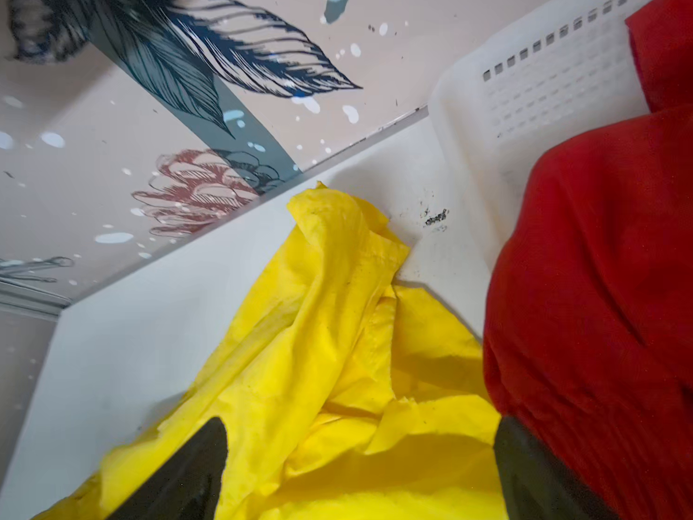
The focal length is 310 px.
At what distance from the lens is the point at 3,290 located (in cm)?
64.8

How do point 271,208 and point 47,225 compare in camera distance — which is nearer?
point 271,208

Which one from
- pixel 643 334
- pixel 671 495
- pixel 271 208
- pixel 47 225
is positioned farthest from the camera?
pixel 47 225

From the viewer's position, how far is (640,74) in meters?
0.247

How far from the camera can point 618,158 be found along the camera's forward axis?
0.470 feet

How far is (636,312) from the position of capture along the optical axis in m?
0.119

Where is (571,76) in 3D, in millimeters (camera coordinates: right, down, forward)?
(196, -150, 259)

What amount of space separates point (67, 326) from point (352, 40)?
0.718 metres

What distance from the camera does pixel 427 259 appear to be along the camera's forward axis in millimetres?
321

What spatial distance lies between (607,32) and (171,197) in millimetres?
580

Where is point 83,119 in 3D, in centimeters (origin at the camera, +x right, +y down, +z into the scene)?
(-33.2, -16.8, 41.3)

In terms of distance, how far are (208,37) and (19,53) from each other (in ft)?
0.642

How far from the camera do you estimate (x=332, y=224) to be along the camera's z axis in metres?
0.290

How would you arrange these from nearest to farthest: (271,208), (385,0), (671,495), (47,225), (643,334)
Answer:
(671,495) → (643,334) → (385,0) → (271,208) → (47,225)

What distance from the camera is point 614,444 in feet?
0.347

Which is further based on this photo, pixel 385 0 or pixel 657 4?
pixel 385 0

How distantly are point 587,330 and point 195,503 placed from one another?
0.482 ft

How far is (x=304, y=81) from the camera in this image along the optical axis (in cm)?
39.8

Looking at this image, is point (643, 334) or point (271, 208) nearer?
point (643, 334)

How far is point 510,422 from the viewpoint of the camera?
8.7 cm

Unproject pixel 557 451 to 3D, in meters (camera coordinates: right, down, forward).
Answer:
(0.078, 0.066, 0.114)

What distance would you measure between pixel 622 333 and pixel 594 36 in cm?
24.6

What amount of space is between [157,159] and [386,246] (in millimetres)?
373
